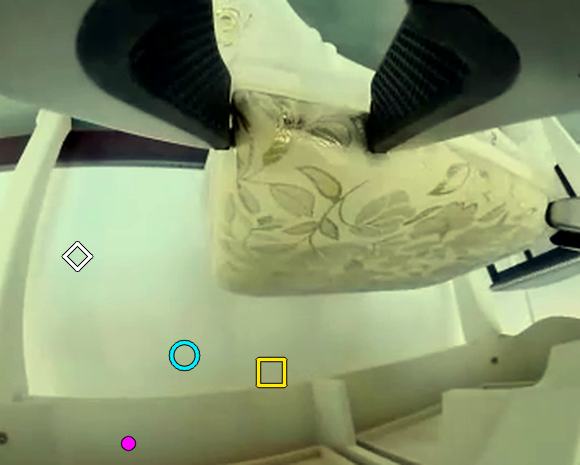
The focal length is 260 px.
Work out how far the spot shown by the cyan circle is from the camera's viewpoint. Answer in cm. Roughly 37.9 cm.
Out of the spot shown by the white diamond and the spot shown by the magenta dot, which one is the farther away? The spot shown by the white diamond.
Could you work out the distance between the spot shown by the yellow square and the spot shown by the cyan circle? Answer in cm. Roughly 15.3 cm.
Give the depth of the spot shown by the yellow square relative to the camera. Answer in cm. Roughly 40.7 cm.
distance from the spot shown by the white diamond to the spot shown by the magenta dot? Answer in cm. Roughly 32.8 cm.
